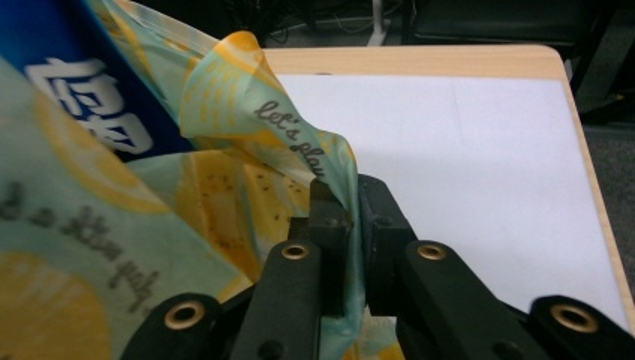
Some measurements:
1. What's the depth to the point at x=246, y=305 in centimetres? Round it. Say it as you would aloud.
seven centimetres
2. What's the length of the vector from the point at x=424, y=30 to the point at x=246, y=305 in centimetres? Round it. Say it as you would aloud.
ninety-two centimetres
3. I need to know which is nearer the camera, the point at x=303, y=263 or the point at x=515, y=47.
the point at x=303, y=263
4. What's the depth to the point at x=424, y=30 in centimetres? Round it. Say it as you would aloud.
eighty-four centimetres
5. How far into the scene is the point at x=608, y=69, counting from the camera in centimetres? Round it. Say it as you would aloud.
one hundred twenty centimetres
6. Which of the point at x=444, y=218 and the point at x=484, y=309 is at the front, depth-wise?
the point at x=484, y=309
